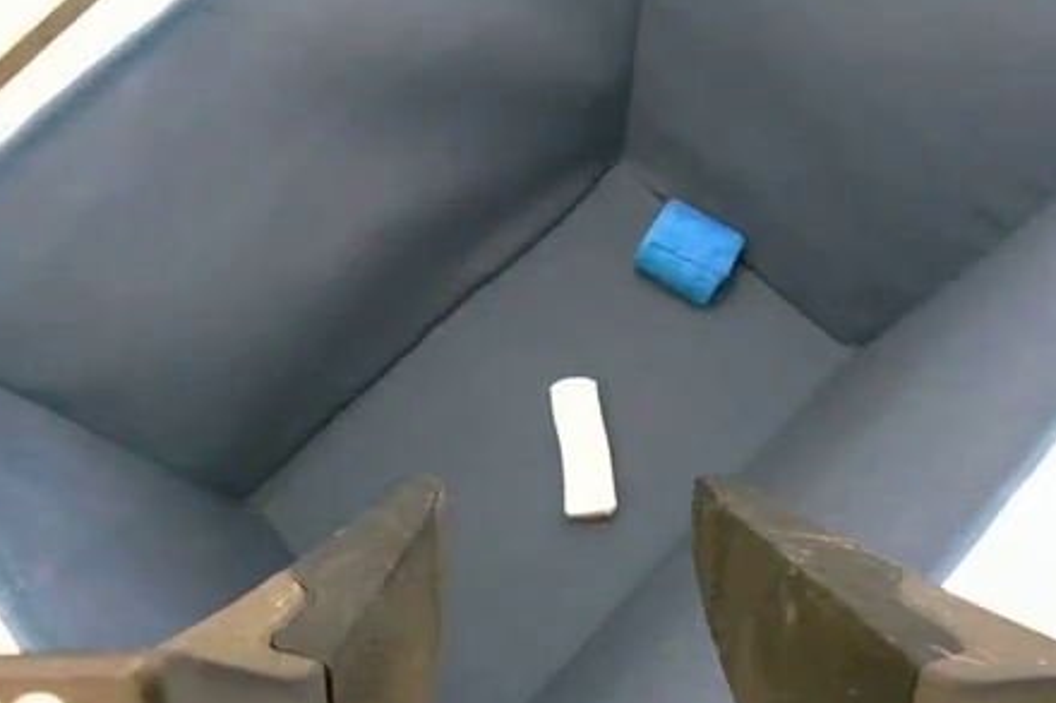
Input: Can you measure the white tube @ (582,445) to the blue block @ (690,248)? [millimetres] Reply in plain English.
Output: The white tube @ (582,445) and the blue block @ (690,248) sit about 136 mm from each other.
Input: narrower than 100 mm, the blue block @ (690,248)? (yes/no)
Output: Yes.
